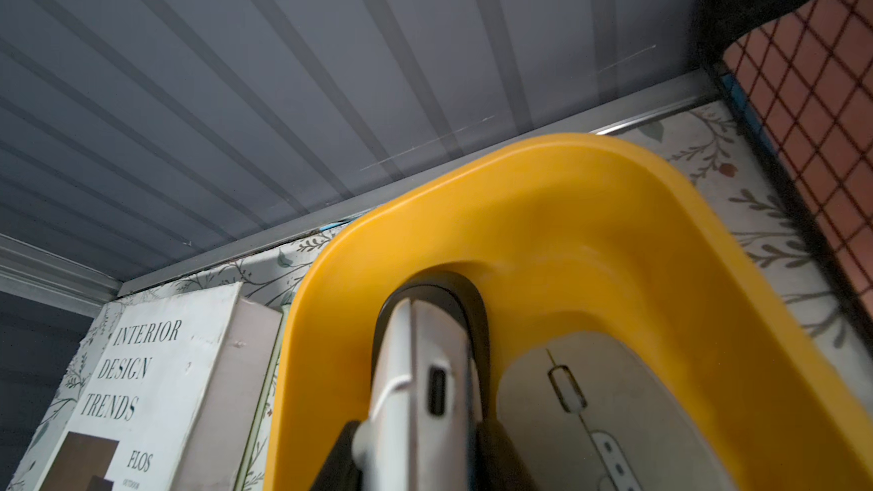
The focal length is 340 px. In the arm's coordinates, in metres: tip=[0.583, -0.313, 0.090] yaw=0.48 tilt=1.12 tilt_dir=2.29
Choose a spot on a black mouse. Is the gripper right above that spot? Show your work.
Black mouse: pixel (471, 292)
Going straight down, the gripper lands at: (418, 437)
Gap right in the picture ≈ 0.005 m
Gap up in the picture ≈ 0.064 m
Picture right, in the arm's axes = (cos(yaw), sin(yaw)) = (cos(0.48), sin(0.48)) = (0.887, 0.462)
Picture up, in the arm's axes = (-sin(yaw), cos(yaw)) = (-0.462, 0.887)
Move = gap right × picture right + gap up × picture up = 0.005 × (0.887, 0.462) + 0.064 × (-0.462, 0.887) = (-0.025, 0.059) m
New position = tip + move = (0.583, -0.313) + (-0.025, 0.059) = (0.558, -0.254) m
Length of the move = √((-0.025)² + 0.059²) = 0.064 m
Lined up (within 0.02 m)? 0.064 ≥ 0.02, so no
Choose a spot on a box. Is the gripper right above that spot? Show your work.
Box: pixel (562, 156)
Going straight down, the gripper lands at: (418, 437)
Gap right in the picture ≈ 0.059 m
Gap up in the picture ≈ 0.089 m
Picture right, in the arm's axes = (cos(yaw), sin(yaw)) = (cos(0.48), sin(0.48)) = (0.887, 0.462)
Picture up, in the arm's axes = (-sin(yaw), cos(yaw)) = (-0.462, 0.887)
Move = gap right × picture right + gap up × picture up = 0.059 × (0.887, 0.462) + 0.089 × (-0.462, 0.887) = (0.011, 0.106) m
New position = tip + move = (0.583, -0.313) + (0.011, 0.106) = (0.594, -0.207) m
Length of the move = √(0.011² + 0.106²) = 0.107 m
Lined up (within 0.02 m)? 0.107 ≥ 0.02, so no
